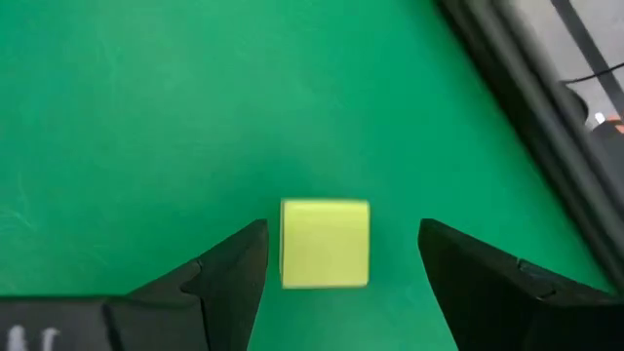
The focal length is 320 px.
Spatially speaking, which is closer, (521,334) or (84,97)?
(521,334)

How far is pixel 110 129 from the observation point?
0.127m

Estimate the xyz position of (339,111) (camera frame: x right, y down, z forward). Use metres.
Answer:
(0.011, -0.029, 0.141)

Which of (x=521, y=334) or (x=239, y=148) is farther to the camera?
(x=239, y=148)

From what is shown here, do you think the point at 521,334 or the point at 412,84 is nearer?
the point at 521,334

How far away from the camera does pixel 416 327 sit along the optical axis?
14.0 centimetres

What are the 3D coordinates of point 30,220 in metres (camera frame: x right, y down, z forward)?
(-0.109, 0.017, 0.121)

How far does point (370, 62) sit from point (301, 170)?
0.193 feet

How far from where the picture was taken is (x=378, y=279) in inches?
5.49

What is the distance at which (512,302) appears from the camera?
6.3 cm

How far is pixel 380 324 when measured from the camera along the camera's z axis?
0.138m

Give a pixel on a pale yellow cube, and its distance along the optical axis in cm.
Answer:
(325, 243), 10.8 cm

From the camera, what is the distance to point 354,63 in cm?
14.4

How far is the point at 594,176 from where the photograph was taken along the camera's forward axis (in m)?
0.143

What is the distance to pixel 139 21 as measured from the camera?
131mm

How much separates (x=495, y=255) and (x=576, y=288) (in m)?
0.017

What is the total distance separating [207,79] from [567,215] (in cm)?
18.1

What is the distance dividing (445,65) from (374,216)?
0.079 m
